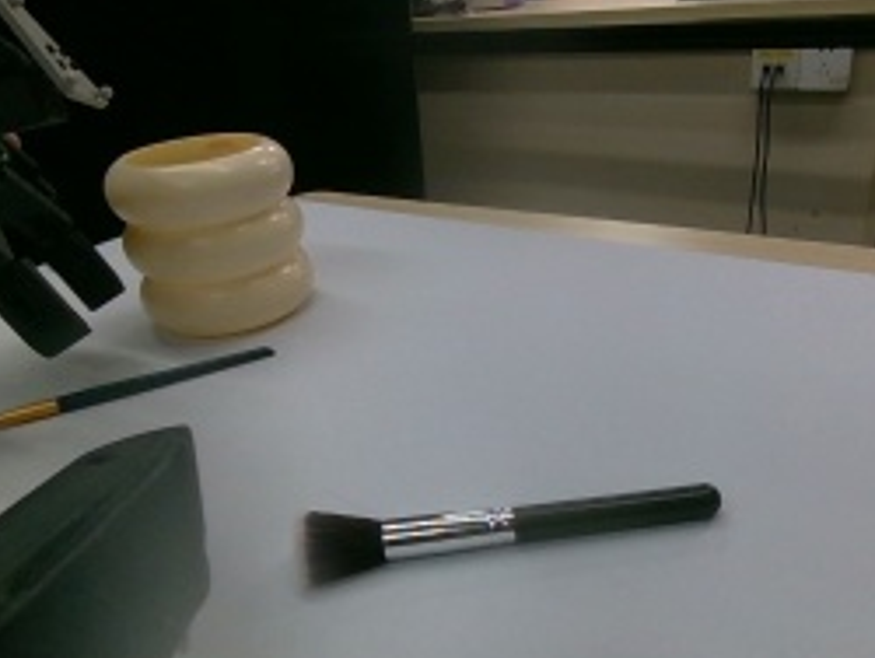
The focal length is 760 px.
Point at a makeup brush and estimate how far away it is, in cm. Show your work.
Location: (351, 544)
Edges: (305, 548), (703, 519)
Size in the image = √((703 - 305)² + (548 - 519)²) = 399 px
True size ≈ 14.0 cm
Depth = focal length · true size / size in the image = 760 · 14.0 / 399 = 26.7 cm
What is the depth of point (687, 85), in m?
1.484
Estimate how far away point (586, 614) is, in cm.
23.9
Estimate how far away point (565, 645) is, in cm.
22.8
